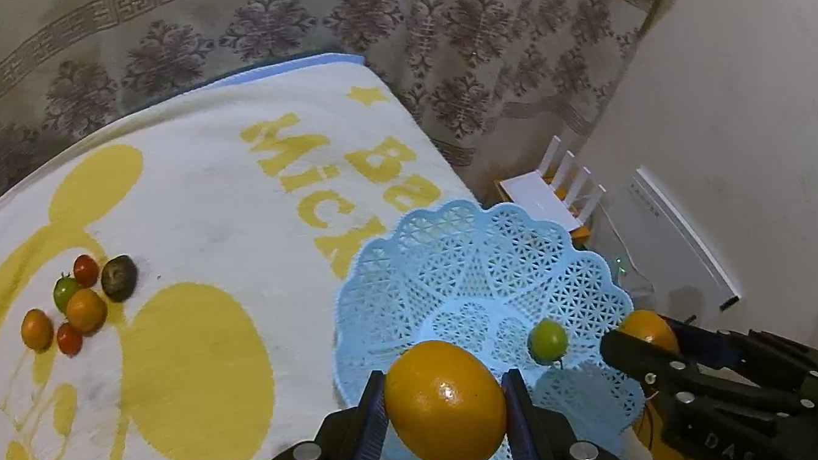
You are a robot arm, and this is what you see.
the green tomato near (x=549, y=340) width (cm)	3
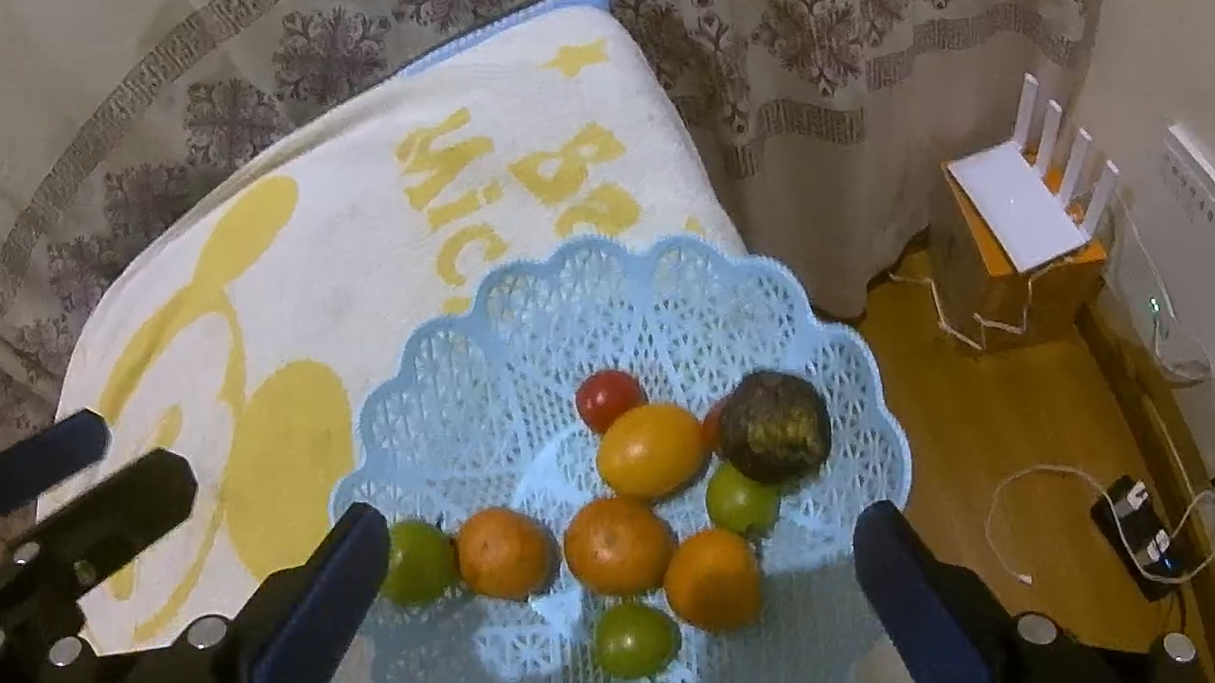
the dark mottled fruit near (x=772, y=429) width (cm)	4
